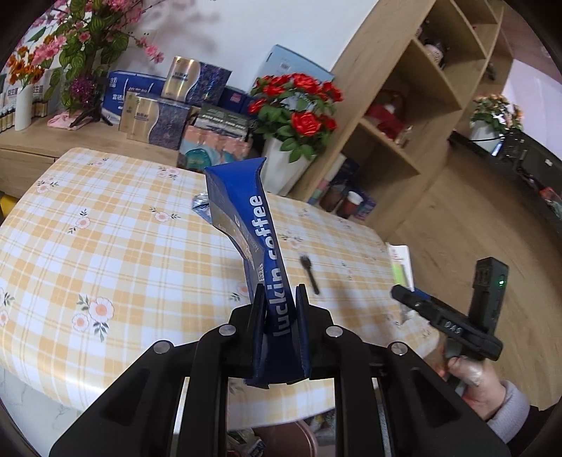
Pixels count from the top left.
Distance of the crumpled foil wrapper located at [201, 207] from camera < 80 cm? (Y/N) Y
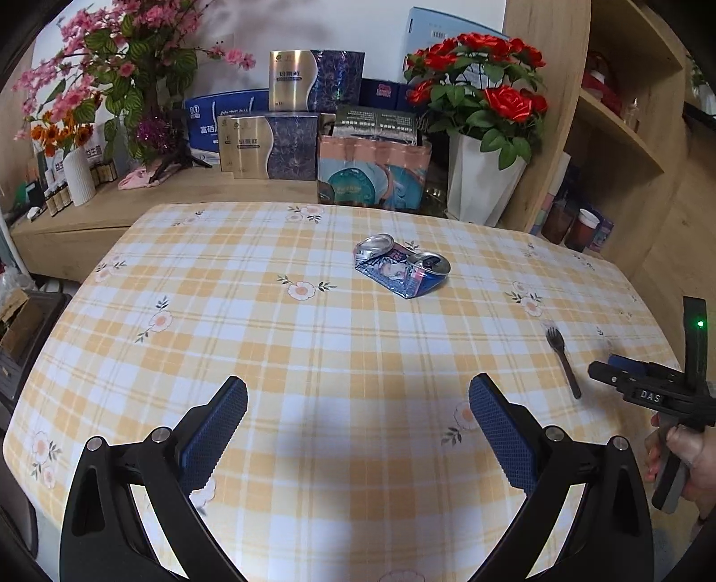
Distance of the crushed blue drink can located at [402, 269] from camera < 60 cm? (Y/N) Y
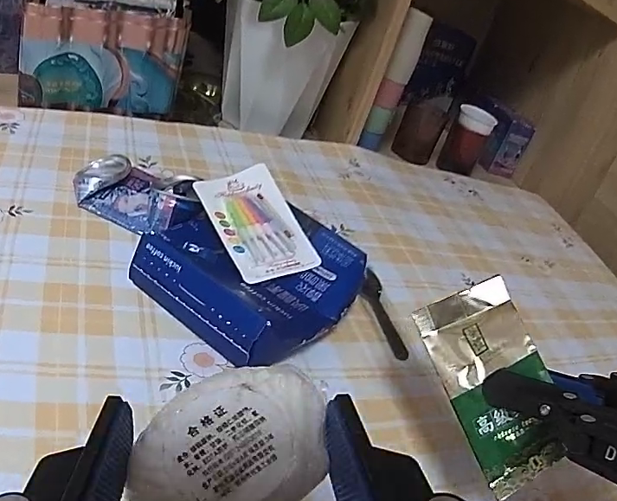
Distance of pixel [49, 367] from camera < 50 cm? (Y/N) Y
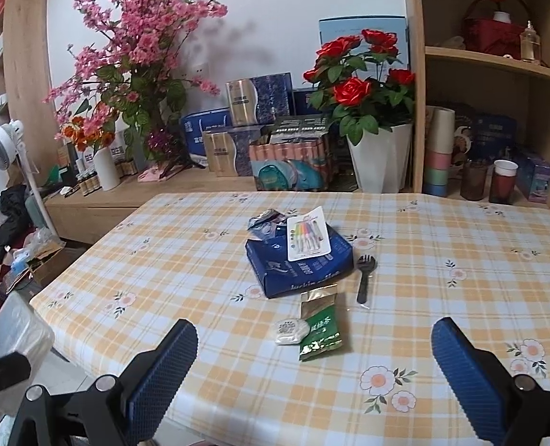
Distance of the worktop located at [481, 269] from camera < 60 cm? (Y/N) Y
